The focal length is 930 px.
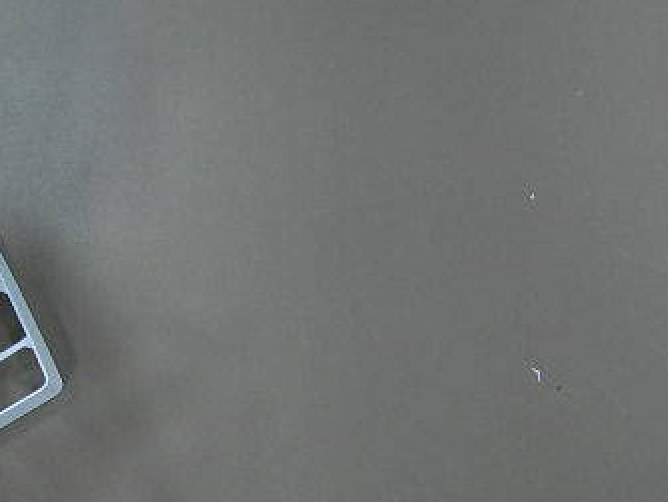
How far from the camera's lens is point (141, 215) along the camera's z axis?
481mm

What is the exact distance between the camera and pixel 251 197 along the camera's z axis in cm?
47.2

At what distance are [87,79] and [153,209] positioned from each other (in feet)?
0.279

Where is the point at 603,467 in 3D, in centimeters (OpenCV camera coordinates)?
(11.8, 9.5, 39.6)

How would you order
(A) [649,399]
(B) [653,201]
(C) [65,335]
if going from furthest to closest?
(C) [65,335] > (B) [653,201] > (A) [649,399]

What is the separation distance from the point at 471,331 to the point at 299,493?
0.357 ft

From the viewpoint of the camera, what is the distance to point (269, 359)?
1.456 feet

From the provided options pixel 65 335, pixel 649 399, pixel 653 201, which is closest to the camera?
pixel 649 399

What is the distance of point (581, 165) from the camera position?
441 millimetres

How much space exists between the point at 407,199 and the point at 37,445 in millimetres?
214

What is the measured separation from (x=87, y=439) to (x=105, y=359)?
0.039m

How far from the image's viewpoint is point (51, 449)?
0.452m

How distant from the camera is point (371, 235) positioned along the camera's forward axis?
0.453 meters

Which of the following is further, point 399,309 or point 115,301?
point 115,301

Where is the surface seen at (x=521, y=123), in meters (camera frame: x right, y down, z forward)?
(0.091, -0.062, 0.454)

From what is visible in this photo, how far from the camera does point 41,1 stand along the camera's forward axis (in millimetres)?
532

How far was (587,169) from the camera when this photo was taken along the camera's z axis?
17.33 inches

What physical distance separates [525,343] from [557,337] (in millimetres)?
15

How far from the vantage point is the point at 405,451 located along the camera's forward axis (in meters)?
0.417

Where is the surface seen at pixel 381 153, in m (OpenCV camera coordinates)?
(0.023, -0.048, 0.465)

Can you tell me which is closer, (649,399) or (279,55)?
(649,399)

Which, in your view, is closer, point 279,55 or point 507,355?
point 507,355

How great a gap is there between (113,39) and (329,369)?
0.712 feet
